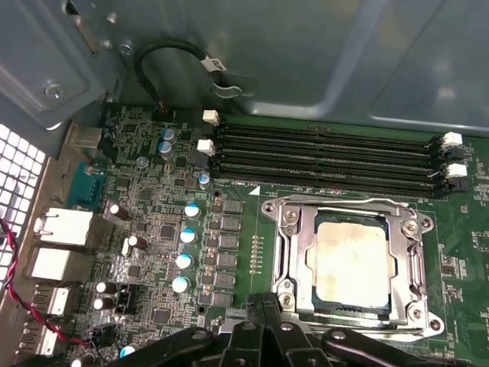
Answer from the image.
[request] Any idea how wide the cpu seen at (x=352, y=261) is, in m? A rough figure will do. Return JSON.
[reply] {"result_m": 0.04}
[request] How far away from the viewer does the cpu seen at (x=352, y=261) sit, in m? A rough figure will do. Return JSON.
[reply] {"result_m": 0.16}
